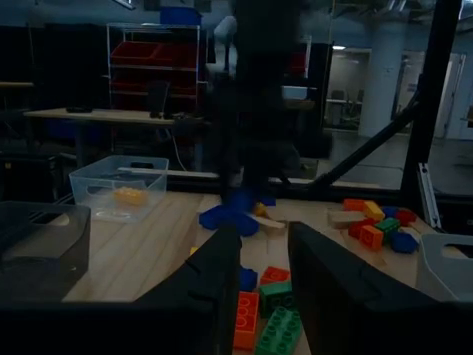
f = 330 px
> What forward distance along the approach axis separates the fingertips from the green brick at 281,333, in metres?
Approximately 0.154 m.
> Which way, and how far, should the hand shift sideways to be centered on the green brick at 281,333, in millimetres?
Approximately 32 mm to the right.
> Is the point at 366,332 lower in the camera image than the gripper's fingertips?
Yes.
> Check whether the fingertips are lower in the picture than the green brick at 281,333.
No.
